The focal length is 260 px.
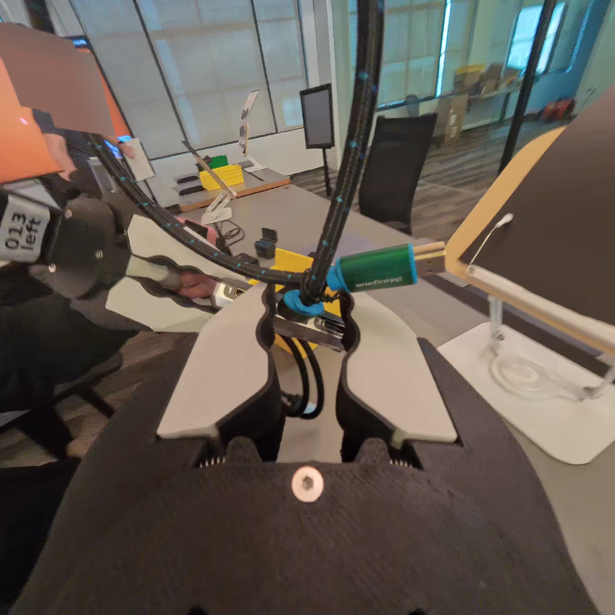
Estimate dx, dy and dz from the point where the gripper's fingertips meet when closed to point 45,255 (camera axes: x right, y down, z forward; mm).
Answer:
(-190, -27, 44)

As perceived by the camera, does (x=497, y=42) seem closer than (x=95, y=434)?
No

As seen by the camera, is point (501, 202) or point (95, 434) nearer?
point (501, 202)

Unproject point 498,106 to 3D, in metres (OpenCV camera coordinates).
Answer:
(3.665, -3.861, 4.949)

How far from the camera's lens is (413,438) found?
0.202 ft

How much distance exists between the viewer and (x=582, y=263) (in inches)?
11.56

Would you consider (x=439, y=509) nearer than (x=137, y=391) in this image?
Yes

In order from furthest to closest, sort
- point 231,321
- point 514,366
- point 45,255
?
point 514,366
point 45,255
point 231,321

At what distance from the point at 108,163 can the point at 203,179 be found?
6.595 feet

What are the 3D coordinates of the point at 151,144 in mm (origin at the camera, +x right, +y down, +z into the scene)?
(-2428, -2527, 4003)

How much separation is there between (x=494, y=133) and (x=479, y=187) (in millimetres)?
2955

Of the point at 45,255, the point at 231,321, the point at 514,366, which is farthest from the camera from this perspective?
the point at 514,366

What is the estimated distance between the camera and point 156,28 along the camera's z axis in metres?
3.44

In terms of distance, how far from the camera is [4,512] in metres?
0.24

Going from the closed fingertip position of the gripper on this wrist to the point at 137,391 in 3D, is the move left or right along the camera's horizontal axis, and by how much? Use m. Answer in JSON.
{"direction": "left", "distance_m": 0.047}

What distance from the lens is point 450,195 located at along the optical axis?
9.933 feet

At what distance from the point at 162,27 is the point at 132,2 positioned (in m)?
0.35

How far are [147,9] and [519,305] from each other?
5417 mm

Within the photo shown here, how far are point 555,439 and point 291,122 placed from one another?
18.238 feet

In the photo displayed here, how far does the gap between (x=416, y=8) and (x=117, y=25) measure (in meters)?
4.58

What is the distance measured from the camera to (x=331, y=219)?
8.5 cm

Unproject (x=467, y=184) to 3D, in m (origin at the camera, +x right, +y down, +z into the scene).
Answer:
(2.016, -1.555, 3.257)

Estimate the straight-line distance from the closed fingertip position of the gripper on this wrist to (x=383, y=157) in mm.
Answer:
1479

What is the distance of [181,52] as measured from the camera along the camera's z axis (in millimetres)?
3648

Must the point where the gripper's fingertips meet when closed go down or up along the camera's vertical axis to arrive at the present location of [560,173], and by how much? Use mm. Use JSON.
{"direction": "up", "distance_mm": 167}

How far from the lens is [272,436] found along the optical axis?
1.299 feet

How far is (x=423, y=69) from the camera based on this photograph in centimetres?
483.0
